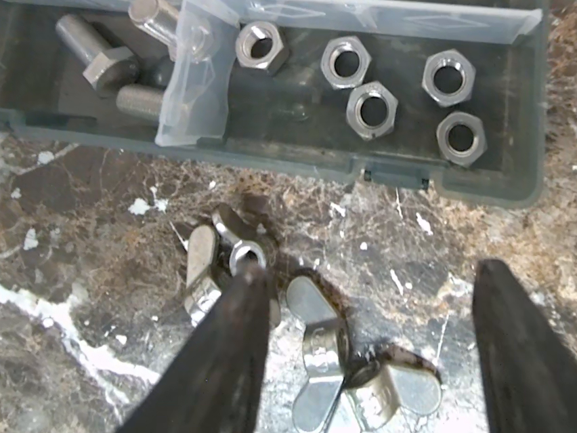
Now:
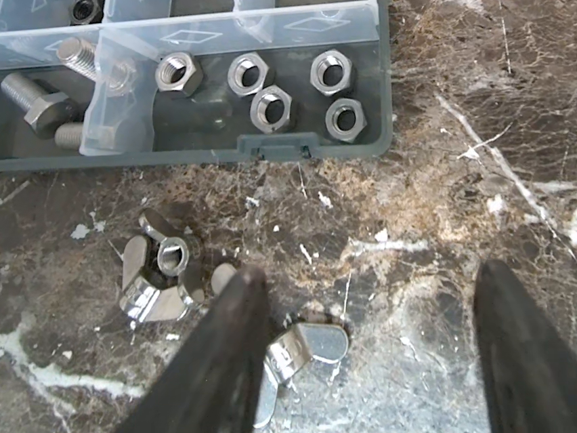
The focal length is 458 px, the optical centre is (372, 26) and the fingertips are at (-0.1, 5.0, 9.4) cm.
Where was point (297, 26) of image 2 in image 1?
[419, 20]
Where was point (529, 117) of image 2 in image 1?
out of view
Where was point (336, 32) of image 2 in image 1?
[462, 31]
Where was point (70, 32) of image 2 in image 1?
out of view
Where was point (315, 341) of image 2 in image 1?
[405, 387]
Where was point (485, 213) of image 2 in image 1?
out of view
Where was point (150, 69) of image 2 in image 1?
[229, 36]
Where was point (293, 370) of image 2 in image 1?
[381, 421]
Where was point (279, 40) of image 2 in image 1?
[387, 27]
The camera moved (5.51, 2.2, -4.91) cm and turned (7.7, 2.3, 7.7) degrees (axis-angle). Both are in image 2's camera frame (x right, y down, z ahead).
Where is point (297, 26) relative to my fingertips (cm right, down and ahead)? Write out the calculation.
Same point in image 1: (419, 20)
Lens distortion: small
Without the rotation = (419, 20) rotated by (-7.7, -2.3, -7.7) degrees = (404, 77)
Disparity in x = 404 − 297 = 107 px
Pixels from centre = 404 − 372 = 32 px
Depth = (focal length × move right − pixels from centre × move ahead) ÷ disparity = (458 × 5.51 − 32 × (-4.91)) ÷ 107 = (2523.58 − (-157.12)) ÷ 107 = 2680.7 ÷ 107 = 25.1 cm
Right of the camera = (x − centre x) × depth ÷ focal length = (297 − 372) × 25.1 ÷ 458 = -4.1 cm
Down from the camera = (y − centre y) × depth ÷ focal length = (26 − 26) × 25.1 ÷ 458 = 0.0 cm
From the fingertips = (right, down, depth) − fingertips = (-4.1, 0.0, 25.1) − (-0.1, 5.0, 9.4) = (-4.0, -5.0, 15.7) cm
Is that point where the fingertips would close? no
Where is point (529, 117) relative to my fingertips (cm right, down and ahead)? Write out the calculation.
Same point in image 1: out of view, so can't triangulate
Depth ≈ 24.9 cm
Right of the camera ≈ 8.5 cm
Down from the camera ≈ 4.6 cm
From the fingertips = (right, down, depth) − fingertips = (8.5, 4.6, 24.9) − (-0.1, 5.0, 9.4) = (8.6, -0.4, 15.5) cm
Is that point where the fingertips would close? no
